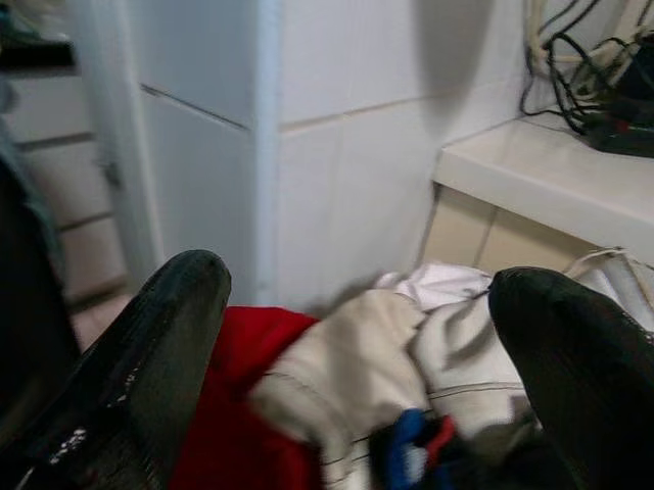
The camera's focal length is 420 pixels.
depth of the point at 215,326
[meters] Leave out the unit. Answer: 0.093
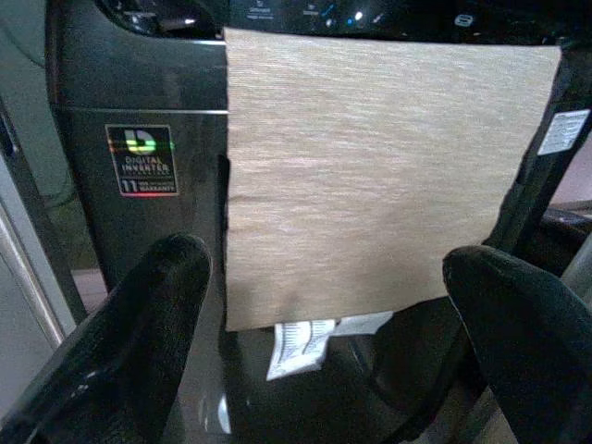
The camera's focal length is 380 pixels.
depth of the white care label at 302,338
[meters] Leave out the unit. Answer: 0.420
